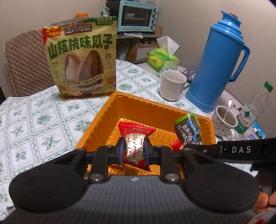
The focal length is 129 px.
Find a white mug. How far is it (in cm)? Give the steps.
Pixel: (172, 84)
Edges: (160, 82), (183, 89)
Size in pixels = sqrt((183 - 160)^2 + (89 - 82)^2) = 24 px
Real size ≈ 7.9 cm
Distance = focal length * real size / size in pixels = 129 * 7.9 / 24 = 42.5 cm
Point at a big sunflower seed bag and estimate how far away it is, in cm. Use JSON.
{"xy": [81, 60], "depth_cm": 30.0}
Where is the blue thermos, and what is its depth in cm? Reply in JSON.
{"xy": [217, 65], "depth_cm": 32.4}
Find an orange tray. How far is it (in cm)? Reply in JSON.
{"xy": [103, 110], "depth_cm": 28.0}
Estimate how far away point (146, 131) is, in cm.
15.3
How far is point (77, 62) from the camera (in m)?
0.301
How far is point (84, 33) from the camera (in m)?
0.255
